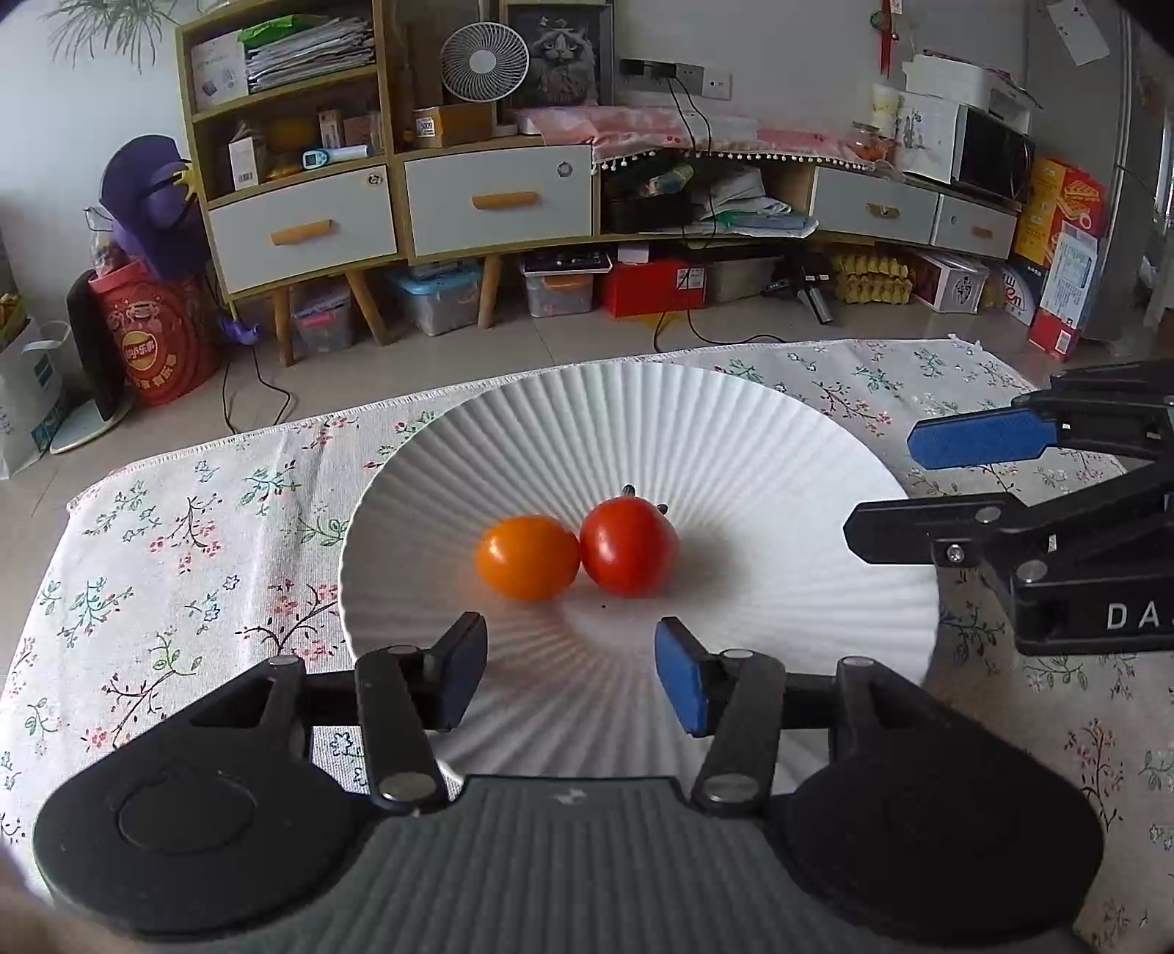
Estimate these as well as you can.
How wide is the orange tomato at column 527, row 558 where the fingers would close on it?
3.5 centimetres.
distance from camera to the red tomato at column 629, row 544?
18.2 centimetres.
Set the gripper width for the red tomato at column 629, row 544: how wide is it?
3.3 centimetres.
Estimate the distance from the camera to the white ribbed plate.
22.5 centimetres.
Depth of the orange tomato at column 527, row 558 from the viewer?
18.0 centimetres.
